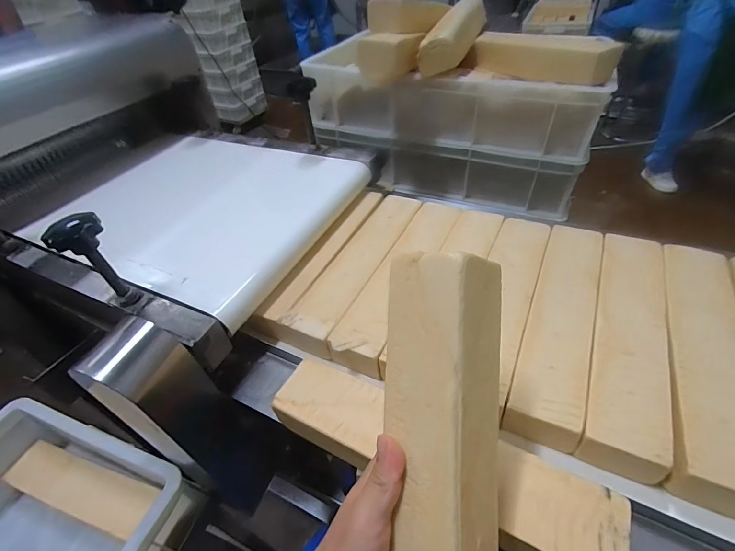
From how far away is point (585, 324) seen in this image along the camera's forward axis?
474mm

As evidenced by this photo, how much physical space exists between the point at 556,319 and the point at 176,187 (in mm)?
893

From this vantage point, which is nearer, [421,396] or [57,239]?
[421,396]

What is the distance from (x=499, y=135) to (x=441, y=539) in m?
0.755

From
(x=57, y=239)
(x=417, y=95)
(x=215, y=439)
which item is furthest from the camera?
(x=417, y=95)

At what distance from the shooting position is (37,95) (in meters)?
0.742

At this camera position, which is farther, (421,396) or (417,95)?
(417,95)

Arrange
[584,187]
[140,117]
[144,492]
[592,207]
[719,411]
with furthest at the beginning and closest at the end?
[584,187] → [592,207] → [140,117] → [144,492] → [719,411]

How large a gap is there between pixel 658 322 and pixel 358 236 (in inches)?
17.61

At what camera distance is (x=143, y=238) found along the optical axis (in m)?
0.947

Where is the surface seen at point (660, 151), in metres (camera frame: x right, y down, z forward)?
(1.685, -0.713, 2.138)

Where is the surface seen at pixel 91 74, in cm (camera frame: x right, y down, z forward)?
(-60.7, -44.1, 81.7)

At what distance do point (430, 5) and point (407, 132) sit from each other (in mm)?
256

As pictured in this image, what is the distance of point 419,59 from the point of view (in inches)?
28.94

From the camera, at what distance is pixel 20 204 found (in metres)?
0.881

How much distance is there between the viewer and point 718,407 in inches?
15.37

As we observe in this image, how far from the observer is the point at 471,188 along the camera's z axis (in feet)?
2.892

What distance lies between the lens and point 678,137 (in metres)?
2.086

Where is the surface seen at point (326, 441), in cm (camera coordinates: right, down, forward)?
(-4.5, 18.3, 40.8)

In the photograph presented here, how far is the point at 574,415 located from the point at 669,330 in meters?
0.182

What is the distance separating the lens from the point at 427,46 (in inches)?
28.15

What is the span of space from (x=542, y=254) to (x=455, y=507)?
1.481ft
